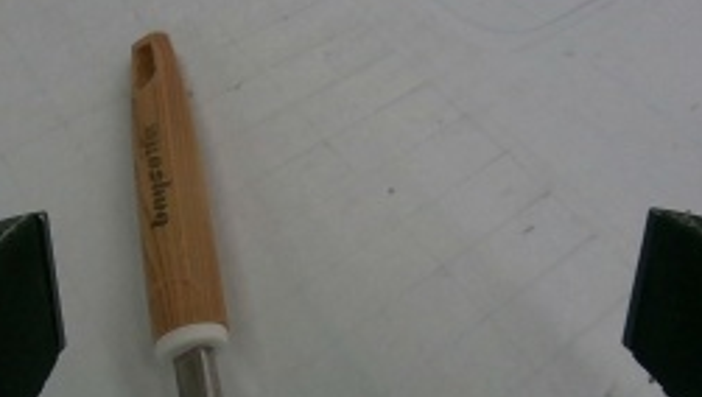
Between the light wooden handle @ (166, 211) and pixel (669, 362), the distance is 12.1 centimeters.
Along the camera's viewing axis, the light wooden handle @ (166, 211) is 16.3 centimeters out.
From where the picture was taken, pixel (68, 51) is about 21.6 centimeters away.
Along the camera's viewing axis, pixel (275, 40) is 22.8 centimeters out.
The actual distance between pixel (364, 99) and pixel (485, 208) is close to 5.7 centimeters.
